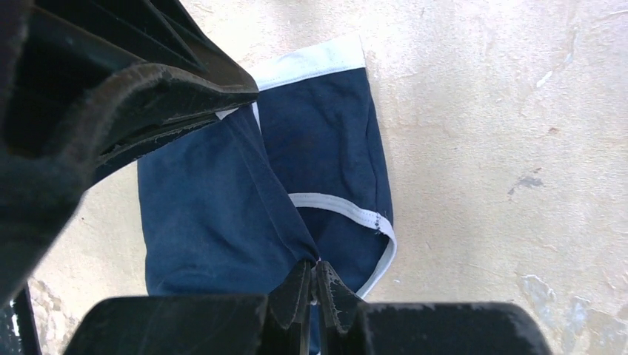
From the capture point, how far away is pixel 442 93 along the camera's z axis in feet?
0.571

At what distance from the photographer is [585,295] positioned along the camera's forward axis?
6.77 inches

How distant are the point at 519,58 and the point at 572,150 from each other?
2.15 inches

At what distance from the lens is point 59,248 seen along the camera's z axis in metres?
0.249

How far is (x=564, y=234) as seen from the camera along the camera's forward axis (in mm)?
170

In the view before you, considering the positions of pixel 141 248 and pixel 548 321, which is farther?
pixel 141 248

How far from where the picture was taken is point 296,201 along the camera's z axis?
169 mm

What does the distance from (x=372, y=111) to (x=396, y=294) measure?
0.361ft

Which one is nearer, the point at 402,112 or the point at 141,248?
the point at 402,112

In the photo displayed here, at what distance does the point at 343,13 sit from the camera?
179 millimetres

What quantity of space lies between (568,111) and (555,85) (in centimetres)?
1.5

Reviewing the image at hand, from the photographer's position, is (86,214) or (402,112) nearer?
(402,112)

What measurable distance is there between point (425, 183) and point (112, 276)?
0.236 meters

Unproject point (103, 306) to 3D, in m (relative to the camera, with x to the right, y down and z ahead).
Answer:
(-0.023, 0.013, 0.033)

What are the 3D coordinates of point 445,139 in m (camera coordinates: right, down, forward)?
(0.069, -0.023, 0.177)

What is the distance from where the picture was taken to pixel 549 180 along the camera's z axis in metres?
0.168

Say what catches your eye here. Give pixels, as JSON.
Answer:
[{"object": "white band", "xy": [311, 63]}]

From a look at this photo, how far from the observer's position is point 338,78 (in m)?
0.178
